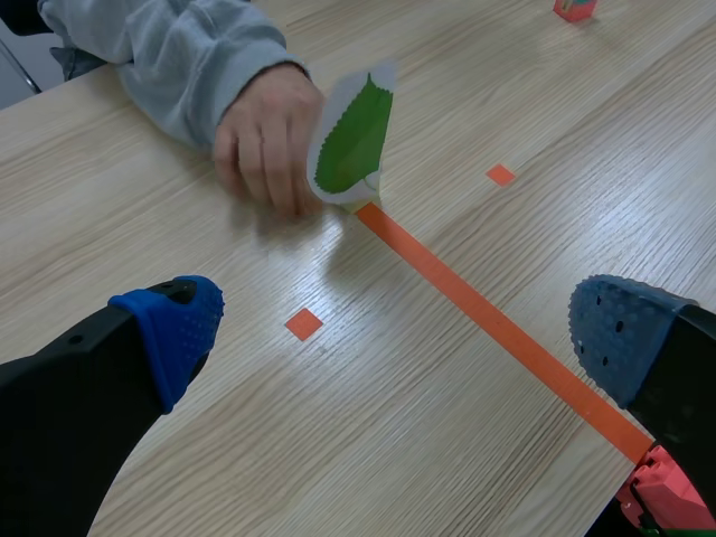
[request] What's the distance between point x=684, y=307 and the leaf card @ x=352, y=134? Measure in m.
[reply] 0.239 m.
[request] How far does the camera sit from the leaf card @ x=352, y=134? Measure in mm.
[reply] 286 mm.
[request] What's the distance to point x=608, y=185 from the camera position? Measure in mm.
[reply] 380 mm.
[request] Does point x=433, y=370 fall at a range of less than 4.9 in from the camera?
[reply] No.
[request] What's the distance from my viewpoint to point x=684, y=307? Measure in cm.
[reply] 7.8 cm.
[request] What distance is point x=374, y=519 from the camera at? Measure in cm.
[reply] 25.0 cm.
